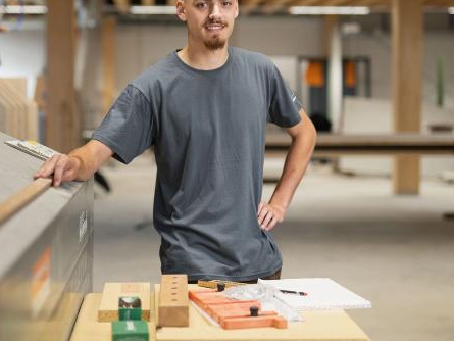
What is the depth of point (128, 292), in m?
1.776
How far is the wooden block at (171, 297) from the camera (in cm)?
151.9
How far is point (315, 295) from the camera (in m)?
1.728
